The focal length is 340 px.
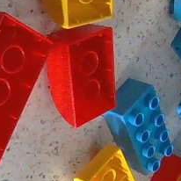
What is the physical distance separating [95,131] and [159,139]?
0.046 m

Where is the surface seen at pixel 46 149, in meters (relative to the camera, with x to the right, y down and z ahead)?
(-0.027, 0.036, 0.209)

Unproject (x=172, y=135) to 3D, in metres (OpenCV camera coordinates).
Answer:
(0.067, 0.038, 0.306)

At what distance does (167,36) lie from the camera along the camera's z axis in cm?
26.3

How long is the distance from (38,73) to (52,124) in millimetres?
55

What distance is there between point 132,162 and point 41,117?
8.8 centimetres

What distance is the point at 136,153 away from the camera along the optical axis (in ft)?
0.792

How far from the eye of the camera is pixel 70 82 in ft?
0.573

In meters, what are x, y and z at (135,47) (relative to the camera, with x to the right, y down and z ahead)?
(0.029, -0.029, 0.242)

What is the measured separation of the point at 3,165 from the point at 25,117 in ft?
0.100

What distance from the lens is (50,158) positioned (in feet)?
0.698

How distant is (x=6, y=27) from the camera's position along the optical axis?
0.142 m

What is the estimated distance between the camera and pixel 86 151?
23.5 cm

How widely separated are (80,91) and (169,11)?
4.35 inches

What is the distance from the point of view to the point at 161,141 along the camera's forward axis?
0.249 m

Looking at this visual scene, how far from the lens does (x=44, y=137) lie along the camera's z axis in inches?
8.06

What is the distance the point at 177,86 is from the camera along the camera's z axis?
291 millimetres
